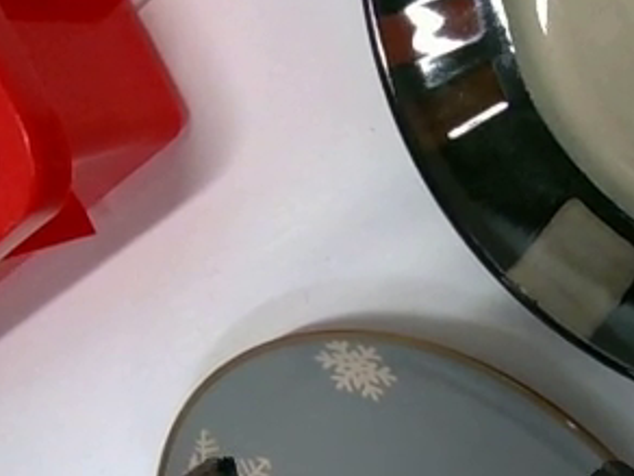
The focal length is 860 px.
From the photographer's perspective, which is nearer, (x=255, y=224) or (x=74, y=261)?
(x=255, y=224)

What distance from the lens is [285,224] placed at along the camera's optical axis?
0.929 feet

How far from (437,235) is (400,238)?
13 millimetres

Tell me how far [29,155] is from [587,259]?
0.458 feet

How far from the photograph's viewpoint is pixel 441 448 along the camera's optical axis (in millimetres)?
252

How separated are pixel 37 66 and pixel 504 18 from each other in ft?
0.414

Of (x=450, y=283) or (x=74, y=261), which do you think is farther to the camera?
(x=74, y=261)

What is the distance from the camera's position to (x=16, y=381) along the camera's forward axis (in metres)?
0.389

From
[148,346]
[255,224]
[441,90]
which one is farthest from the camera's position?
[148,346]

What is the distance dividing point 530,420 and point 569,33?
0.328 feet

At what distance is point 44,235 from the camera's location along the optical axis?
300 millimetres

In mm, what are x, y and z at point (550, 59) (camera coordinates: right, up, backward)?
(57, 43, -210)

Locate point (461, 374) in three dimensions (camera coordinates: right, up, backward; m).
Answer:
(0.040, -0.038, -0.233)

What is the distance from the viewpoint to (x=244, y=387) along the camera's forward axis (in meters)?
0.282

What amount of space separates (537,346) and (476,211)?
0.164 ft

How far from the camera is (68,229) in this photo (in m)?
0.310

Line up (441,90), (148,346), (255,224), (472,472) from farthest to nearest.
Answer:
1. (148,346)
2. (255,224)
3. (472,472)
4. (441,90)

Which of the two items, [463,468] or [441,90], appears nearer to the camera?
[441,90]

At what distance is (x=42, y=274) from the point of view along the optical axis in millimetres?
361

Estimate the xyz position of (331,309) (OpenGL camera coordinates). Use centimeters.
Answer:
(0.5, -2.4, -28.0)

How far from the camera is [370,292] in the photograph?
269 mm

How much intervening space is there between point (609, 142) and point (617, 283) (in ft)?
0.112

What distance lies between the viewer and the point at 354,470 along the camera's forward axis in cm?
27.6
